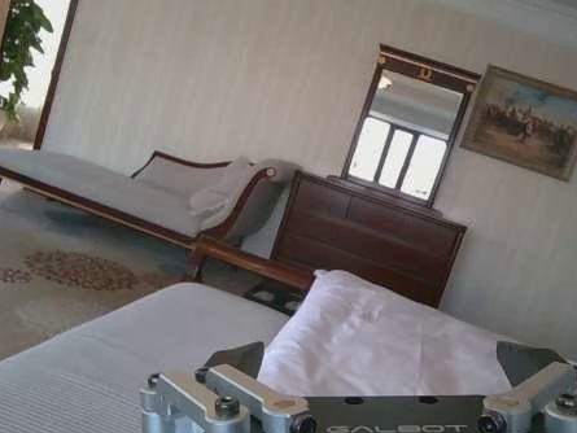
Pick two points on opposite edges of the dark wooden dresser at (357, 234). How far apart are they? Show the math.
Actual size ~ 112.4 cm
Edges: (285, 212), (452, 264)
Apparent size = sqrt((452 - 285)**2 + (264 - 212)**2) = 175 px
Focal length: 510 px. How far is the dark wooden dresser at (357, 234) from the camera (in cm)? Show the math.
Distance from the camera = focal length * actual size / apparent size = 510 * 112.4 / 175 = 327.6 cm
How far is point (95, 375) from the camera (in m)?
1.041
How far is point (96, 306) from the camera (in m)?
2.408
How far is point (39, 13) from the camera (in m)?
4.586
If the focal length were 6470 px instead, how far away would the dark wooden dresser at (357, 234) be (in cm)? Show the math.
Distance from the camera = focal length * actual size / apparent size = 6470 * 112.4 / 175 = 4155.6 cm
